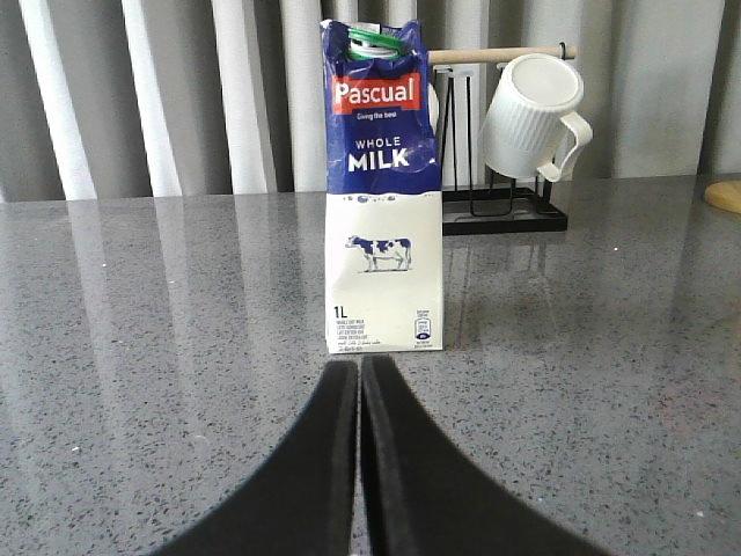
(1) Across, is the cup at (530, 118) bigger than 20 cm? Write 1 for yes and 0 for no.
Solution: 0
